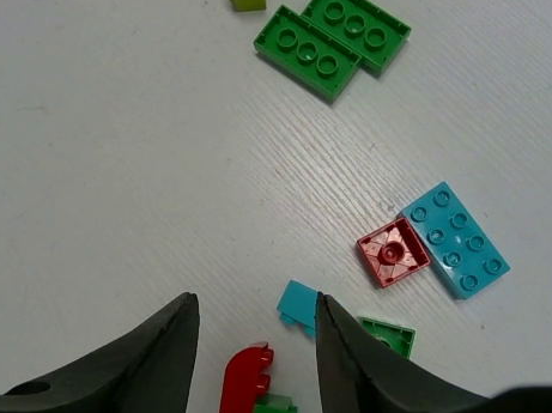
1. Locate the blue lego @ x=468, y=261 first; is the dark green lego @ x=338, y=10 on its left or right side in the image?
Left.
2. To bring the blue lego @ x=468, y=261 over to the dark green lego @ x=338, y=10, does the robot need to move it down or up in the image?
Up.
3. Can you confirm whether the blue lego @ x=468, y=261 is wider than 0.6 inches?
Yes.
